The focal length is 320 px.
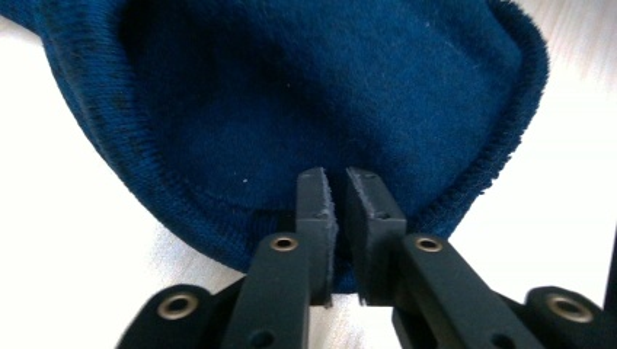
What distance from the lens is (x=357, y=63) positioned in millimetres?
110

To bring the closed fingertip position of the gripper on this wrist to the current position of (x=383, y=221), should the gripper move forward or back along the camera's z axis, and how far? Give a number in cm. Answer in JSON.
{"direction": "back", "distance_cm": 4.0}

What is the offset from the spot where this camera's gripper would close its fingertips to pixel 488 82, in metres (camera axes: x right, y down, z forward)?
(0.057, -0.042, 0.003)

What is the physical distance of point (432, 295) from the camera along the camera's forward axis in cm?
5.5

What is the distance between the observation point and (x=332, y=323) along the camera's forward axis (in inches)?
4.39

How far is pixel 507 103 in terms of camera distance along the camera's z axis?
116mm

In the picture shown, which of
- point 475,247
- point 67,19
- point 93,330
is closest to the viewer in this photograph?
point 67,19

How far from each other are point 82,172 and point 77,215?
16 mm

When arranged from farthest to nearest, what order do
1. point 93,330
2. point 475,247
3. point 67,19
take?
1. point 475,247
2. point 93,330
3. point 67,19

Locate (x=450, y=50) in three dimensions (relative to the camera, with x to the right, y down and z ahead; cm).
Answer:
(5.0, -4.4, 11.1)

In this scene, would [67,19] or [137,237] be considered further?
[137,237]

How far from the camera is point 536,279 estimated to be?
0.413 feet

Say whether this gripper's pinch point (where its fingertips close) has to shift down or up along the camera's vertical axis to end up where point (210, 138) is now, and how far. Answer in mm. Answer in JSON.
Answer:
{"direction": "up", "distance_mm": 19}

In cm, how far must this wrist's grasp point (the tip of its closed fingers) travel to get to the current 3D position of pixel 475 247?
6.2

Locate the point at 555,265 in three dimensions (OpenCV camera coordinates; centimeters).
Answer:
(10.1, 3.7, 12.9)

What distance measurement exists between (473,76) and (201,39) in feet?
0.314

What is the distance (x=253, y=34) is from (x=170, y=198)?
58 mm

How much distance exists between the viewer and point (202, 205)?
94mm

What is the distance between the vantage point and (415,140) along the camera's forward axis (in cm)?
9.9

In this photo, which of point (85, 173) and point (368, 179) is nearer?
point (368, 179)

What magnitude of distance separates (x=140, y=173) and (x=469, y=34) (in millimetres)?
120

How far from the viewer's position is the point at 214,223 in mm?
92

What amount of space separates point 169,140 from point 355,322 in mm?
89

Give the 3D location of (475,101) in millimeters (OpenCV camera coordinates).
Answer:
(59, -26, 111)

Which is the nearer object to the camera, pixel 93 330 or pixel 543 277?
pixel 93 330

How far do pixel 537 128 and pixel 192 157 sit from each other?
0.150 metres

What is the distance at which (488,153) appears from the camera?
105 millimetres
